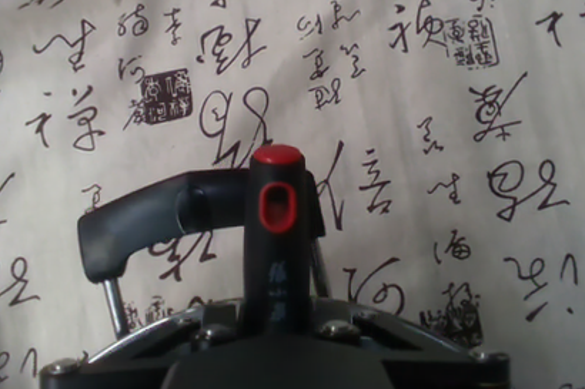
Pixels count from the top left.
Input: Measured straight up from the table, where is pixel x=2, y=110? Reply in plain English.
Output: Its height is 0.0 cm.
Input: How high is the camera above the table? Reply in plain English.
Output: The camera is at 37.5 cm.
